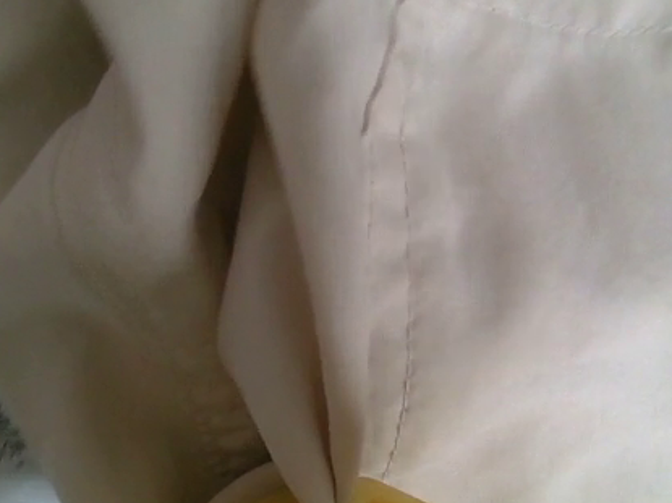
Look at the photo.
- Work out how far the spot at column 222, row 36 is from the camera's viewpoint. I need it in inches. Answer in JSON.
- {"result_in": 3.3}
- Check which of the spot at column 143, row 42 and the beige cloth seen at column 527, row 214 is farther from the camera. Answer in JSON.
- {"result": "beige cloth seen at column 527, row 214"}
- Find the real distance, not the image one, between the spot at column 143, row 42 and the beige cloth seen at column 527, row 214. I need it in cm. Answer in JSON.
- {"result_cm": 6.7}
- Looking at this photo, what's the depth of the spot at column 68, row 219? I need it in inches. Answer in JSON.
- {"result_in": 3.3}
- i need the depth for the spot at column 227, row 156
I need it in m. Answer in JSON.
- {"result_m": 0.092}
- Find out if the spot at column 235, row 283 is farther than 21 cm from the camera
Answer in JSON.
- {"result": false}
